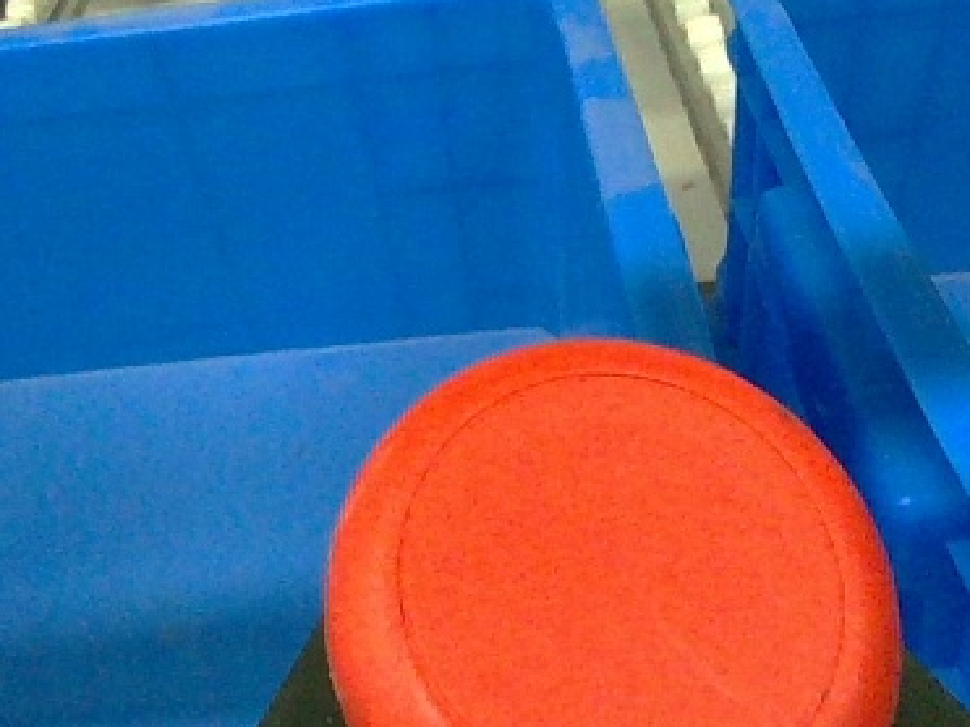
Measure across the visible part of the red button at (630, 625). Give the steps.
True size ≈ 3.5 cm
Endpoints: (325, 625), (898, 625)
Size in the image = 898 - 325 = 573 px
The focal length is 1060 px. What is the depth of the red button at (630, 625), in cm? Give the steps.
Depth = focal length * true size / size in the image = 1060 * 3.5 / 573 = 6.5 cm
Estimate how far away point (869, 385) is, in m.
0.22
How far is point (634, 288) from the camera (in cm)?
23.6
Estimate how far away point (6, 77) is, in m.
0.35
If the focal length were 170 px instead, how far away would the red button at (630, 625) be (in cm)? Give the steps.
Depth = focal length * true size / size in the image = 170 * 3.5 / 573 = 1.0 cm
